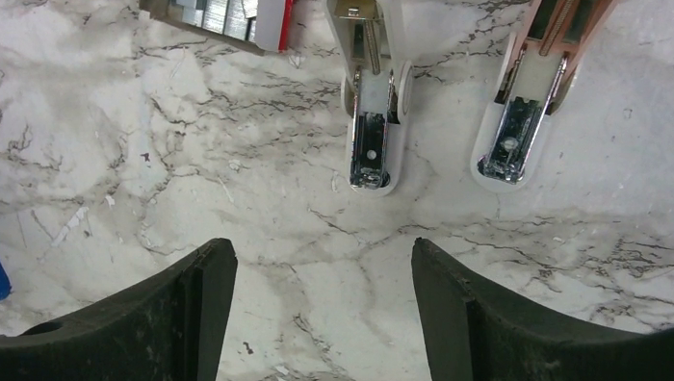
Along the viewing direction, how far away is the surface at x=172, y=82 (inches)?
The surface at x=172, y=82 sits about 9.2 in away.
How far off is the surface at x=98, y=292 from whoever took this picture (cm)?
30.1 cm, roughly.
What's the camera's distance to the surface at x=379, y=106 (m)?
Somewhere near 0.182 m.
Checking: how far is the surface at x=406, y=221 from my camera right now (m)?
Approximately 0.212 m.
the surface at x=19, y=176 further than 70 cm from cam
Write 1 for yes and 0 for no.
0
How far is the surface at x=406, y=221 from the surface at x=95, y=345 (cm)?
Straight line: 16.6 cm.
